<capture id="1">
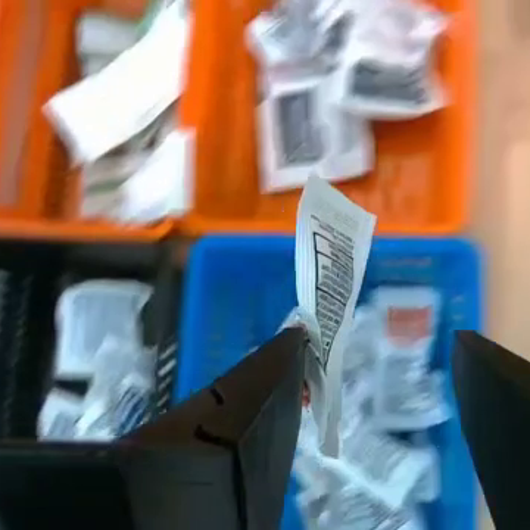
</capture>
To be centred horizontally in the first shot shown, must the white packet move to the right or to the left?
right
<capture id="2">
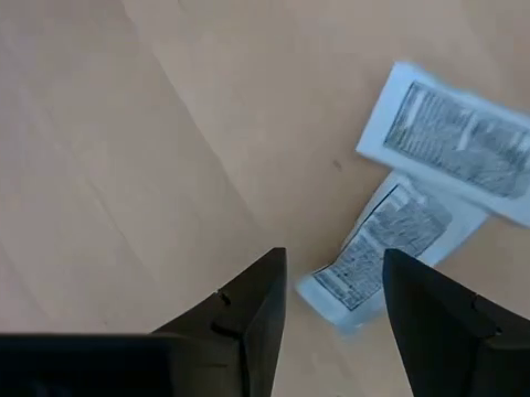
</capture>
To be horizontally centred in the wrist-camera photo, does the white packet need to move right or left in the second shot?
left
